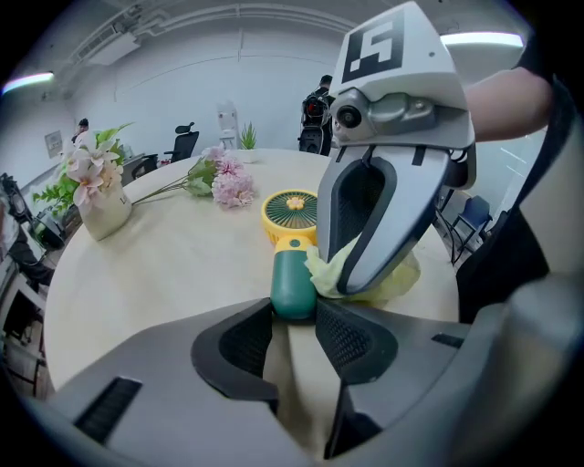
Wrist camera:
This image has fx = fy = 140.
> What's the distance from my viewpoint to the fan at pixel [292, 214] in centimetres?
13.1 cm
> Out of the spot at pixel [372, 203] and the spot at pixel [408, 211], which is closer in?
the spot at pixel [408, 211]
> Compared with the spot at pixel [338, 306], is the spot at pixel [306, 322] farther from the camera?
yep
> Compute the depth of the spot at pixel [349, 198] in camera coordinates. I need it in centimetres.
11.8 cm
> Judge whether the spot at pixel [221, 219] lies more than 11 cm away from the camera.
yep
> Please report the distance between the lens and the spot at pixel [294, 137]. I need it in centimetres.
230.9 cm
> Give the 3D distance separating the fan at pixel [292, 214] and the spot at pixel [408, 211]. I need it in centimetres.
9.4 cm
> Please compute the straight-line distance between the spot at pixel [349, 198] and the spot at pixel [306, 322]. I need it in centimetres.
11.3 cm
